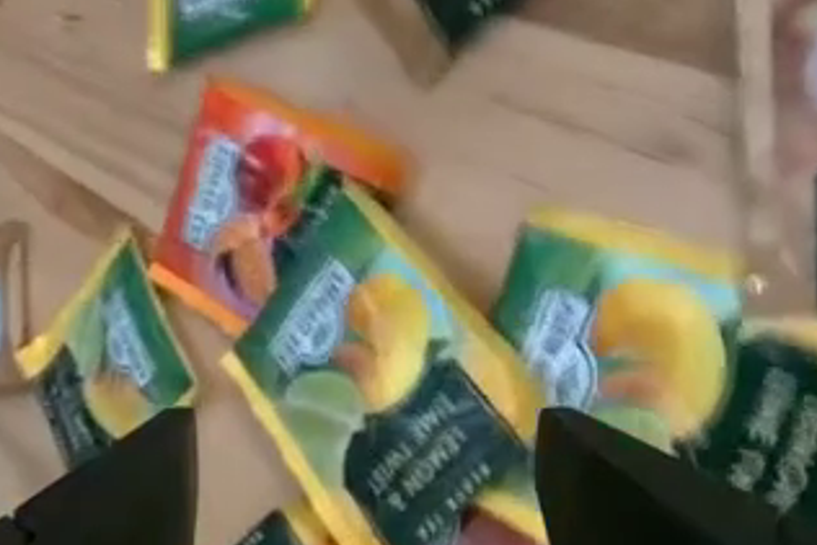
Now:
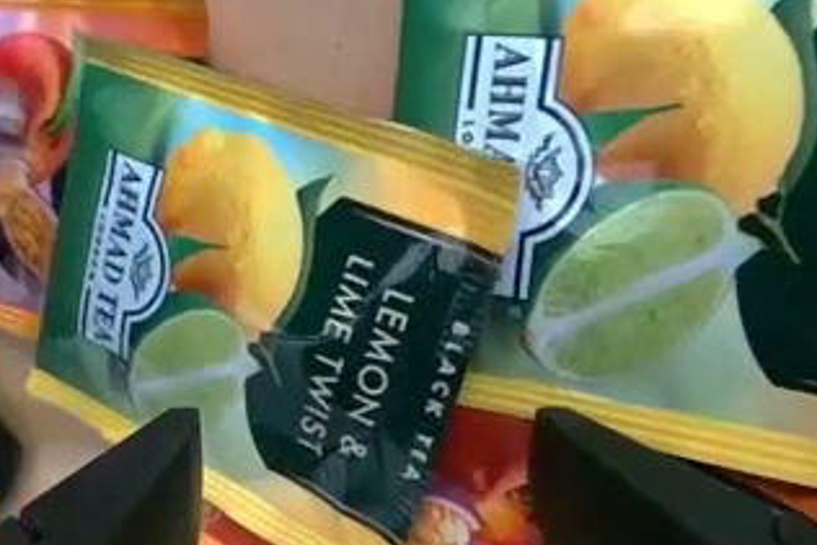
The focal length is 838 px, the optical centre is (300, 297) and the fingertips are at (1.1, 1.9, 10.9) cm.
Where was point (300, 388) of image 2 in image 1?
[382, 453]
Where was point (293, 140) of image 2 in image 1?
[439, 306]
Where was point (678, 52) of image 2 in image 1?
[660, 331]
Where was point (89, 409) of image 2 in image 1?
[253, 392]
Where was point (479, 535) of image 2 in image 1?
out of view
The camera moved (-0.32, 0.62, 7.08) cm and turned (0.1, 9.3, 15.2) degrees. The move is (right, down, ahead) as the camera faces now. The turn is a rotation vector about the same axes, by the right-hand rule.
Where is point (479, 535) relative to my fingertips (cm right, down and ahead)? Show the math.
In image 1: out of view, so can't triangulate
Depth by eye ≈ 11.5 cm
Right of the camera = (x - centre x) * depth / focal length = (479 - 300) * 11.5 / 838 = 2.5 cm
Down from the camera = (y - centre y) * depth / focal length = (535 - 297) * 11.5 / 838 = 3.3 cm
Offset = (right, down, depth) - fingertips = (2.5, 3.3, 11.5) - (1.1, 1.9, 10.9) = (1.4, 1.4, 0.6) cm
Between the fingers? maybe
